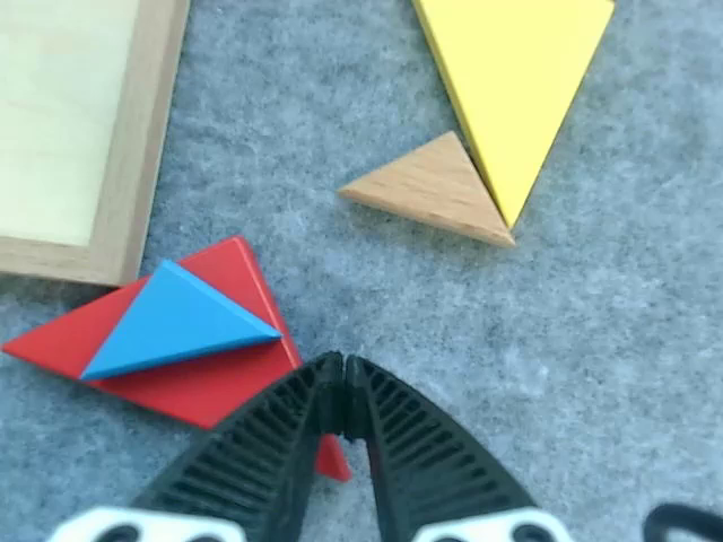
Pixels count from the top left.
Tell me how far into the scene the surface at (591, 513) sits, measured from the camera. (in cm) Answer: Approximately 12.6 cm
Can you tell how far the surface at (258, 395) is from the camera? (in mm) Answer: Approximately 102 mm
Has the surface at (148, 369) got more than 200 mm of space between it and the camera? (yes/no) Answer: No
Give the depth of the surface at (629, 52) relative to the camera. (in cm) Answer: Approximately 14.3 cm
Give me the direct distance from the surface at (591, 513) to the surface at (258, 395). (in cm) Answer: Approximately 8.7 cm
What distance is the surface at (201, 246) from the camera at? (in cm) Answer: Approximately 13.9 cm
